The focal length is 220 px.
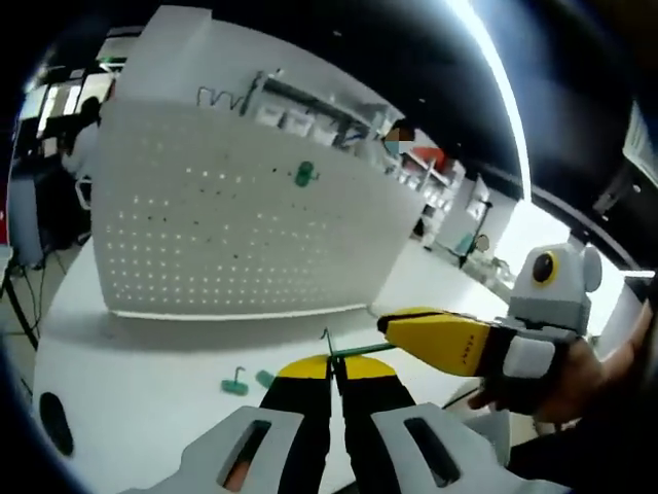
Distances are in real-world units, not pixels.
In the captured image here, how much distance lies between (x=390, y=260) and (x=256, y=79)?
269.0 centimetres

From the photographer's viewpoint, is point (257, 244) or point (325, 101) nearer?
point (257, 244)

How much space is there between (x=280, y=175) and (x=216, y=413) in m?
0.380

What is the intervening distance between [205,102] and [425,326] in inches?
113.31

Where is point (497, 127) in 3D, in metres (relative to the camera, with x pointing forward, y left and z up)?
(2.189, -2.495, 1.883)

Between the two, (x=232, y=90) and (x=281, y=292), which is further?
(x=232, y=90)

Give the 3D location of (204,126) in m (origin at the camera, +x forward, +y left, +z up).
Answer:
(0.220, 0.171, 0.168)

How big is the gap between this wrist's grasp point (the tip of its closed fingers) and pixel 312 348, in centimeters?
34.6

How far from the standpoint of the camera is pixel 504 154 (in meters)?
2.796

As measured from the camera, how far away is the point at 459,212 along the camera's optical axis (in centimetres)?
451.6

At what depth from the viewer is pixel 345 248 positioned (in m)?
0.483

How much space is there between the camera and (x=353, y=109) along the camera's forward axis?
2727 millimetres

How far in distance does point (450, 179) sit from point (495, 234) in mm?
1833

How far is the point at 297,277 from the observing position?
451 millimetres

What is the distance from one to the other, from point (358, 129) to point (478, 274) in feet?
9.037

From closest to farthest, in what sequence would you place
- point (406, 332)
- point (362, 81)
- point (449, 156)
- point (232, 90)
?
point (406, 332)
point (232, 90)
point (362, 81)
point (449, 156)

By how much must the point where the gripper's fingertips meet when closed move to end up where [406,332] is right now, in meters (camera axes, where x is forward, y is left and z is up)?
(-0.035, -0.036, 0.014)

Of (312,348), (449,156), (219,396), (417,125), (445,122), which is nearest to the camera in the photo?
(219,396)

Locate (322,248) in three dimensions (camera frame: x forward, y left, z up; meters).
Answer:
(0.446, 0.020, 0.007)

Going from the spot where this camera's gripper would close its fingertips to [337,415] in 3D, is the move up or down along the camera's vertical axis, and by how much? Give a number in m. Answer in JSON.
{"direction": "down", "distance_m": 0.228}

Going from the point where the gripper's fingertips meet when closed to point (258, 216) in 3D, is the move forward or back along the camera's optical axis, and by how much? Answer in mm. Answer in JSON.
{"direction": "forward", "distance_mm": 214}

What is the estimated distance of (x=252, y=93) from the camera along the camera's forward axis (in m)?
1.607

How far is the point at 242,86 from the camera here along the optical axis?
1897 mm

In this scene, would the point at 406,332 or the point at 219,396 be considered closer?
the point at 406,332

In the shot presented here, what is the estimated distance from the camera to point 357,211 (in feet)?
1.463

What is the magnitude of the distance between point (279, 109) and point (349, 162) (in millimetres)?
2006

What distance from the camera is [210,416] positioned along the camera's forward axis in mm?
212
